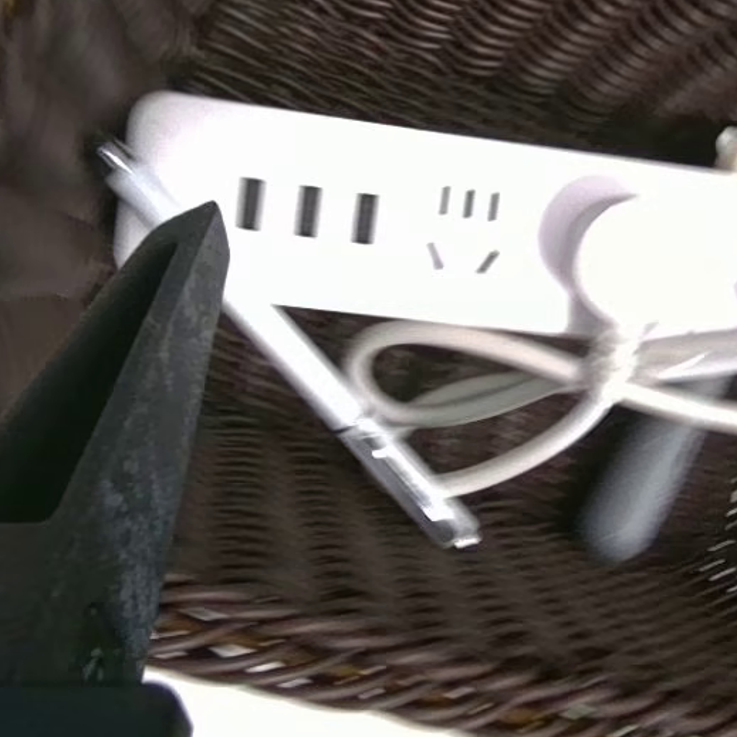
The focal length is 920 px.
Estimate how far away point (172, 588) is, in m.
0.17
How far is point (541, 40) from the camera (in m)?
0.28
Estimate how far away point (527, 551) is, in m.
0.28
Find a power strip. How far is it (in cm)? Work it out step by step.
Position in the image: (398, 222)
Edge pixels: (541, 335), (567, 150)
Apparent span = sqrt((567 - 541)**2 + (335 - 150)**2) = 187 px
Real span ~ 4.8 cm
Depth = focal length * real span / apparent span = 920 * 4.8 / 187 = 23.6 cm
